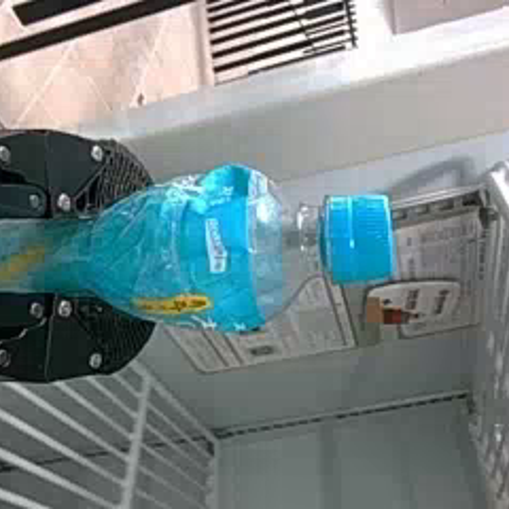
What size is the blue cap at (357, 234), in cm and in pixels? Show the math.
Actual size ≈ 2.2 cm
Edges: (354, 195), (362, 280)
Size in pixels = √((362 − 354)² + (280 − 195)²) = 85 px
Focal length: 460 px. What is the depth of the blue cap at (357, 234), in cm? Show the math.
Distance = focal length × actual size ÷ size in pixels = 460 × 2.2 ÷ 85 = 11.9 cm
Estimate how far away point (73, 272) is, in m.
0.13
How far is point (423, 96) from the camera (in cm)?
23.0
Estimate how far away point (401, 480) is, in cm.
47.3
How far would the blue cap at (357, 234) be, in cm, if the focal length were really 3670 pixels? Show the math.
Distance = focal length × actual size ÷ size in pixels = 3670 × 2.2 ÷ 85 = 95.0 cm
